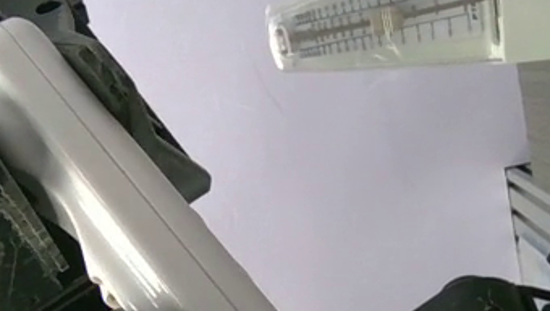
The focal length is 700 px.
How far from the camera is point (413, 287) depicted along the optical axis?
0.730 metres

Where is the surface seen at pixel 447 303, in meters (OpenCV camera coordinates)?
(0.101, 0.087, 0.402)

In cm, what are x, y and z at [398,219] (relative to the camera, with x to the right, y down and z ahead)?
(12.8, 6.7, 71.7)

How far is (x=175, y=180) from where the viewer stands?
0.178 metres

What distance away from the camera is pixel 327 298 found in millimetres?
734

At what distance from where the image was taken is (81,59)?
5.36 inches

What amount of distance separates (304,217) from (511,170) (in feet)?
0.700

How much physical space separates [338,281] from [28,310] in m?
0.571

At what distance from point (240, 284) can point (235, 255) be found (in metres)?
0.615

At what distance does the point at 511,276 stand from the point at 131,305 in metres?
0.670

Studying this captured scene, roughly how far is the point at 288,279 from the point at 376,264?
9.3cm

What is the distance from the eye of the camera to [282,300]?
0.735 metres

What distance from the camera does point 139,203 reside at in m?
0.124

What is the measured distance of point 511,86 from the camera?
0.693m

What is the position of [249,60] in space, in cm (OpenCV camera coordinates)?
(-2.4, -8.9, 69.3)

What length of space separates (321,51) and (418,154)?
0.296m

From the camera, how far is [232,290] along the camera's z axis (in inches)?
4.62

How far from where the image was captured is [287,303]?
0.736 metres
